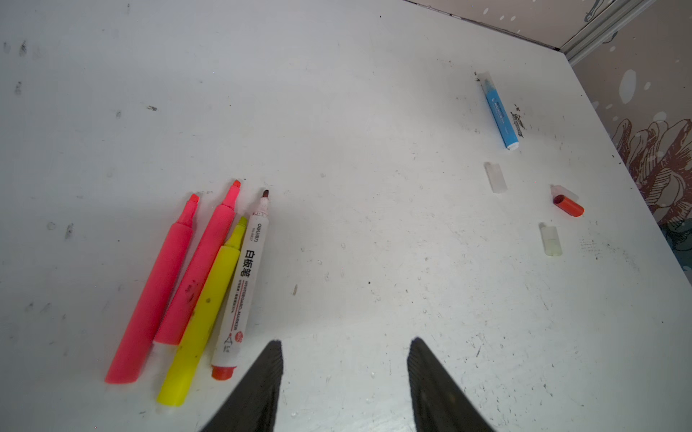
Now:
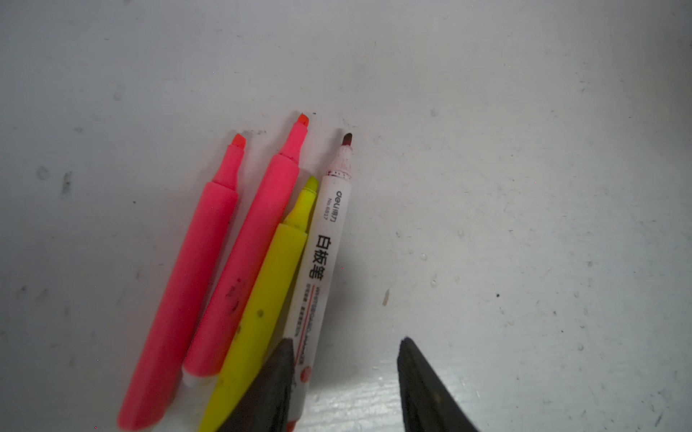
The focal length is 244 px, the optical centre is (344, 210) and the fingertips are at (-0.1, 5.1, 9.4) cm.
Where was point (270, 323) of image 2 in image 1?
[215, 306]
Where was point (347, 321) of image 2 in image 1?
[269, 306]
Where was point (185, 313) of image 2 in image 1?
[157, 306]
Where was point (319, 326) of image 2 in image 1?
[248, 307]
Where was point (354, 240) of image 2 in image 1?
[273, 254]
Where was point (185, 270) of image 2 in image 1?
[157, 278]
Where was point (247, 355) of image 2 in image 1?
[199, 328]
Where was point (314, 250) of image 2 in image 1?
[244, 259]
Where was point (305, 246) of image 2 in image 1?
[238, 258]
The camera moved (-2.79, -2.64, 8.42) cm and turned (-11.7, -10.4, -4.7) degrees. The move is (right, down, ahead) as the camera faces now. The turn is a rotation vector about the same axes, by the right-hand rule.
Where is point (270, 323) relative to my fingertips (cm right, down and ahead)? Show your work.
Match in image 1: (215, 306)
Lens distortion: small
Without the rotation = (215, 306) rotated by (11.7, 10.4, 4.7) degrees = (268, 240)
Shift in y = 240 - 323 = -83 px
Pixels from centre = 240 - 210 = 30 px
Depth = (focal length × move down - pixels from centre × move ahead) / shift = (244 × (-2.64) - 30 × 8.42) / (-83) = (-644.16 - 252.6) / (-83) = -896.76 / (-83) = 10.8 cm
Right of the camera ≈ -3.3 cm
Down from the camera ≈ 4.7 cm
From the fingertips = (right, down, depth) - fingertips = (-3.3, 4.7, 10.8) - (-0.1, 5.1, 9.4) = (-3.2, -0.4, 1.4) cm
If I closed now, would that point be between the fingertips? maybe
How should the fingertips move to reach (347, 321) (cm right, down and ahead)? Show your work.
Match in image 1: (269, 306)
Lens distortion: small
Without the rotation = (269, 306) rotated by (11.7, 10.4, 4.7) degrees = (313, 245)
Shift in y = 245 - 321 = -76 px
Pixels from centre = 245 - 210 = 35 px
Depth = (focal length × move down - pixels from centre × move ahead) / shift = (244 × (-2.64) - 35 × 8.42) / (-76) = (-644.16 - 294.7) / (-76) = -938.86 / (-76) = 12.4 cm
Right of the camera ≈ 0.2 cm
Down from the camera ≈ 5.3 cm
From the fingertips = (right, down, depth) - fingertips = (0.2, 5.3, 12.4) - (-0.1, 5.1, 9.4) = (0.3, 0.2, 3.0) cm
If I closed now, would that point be between the fingertips? no
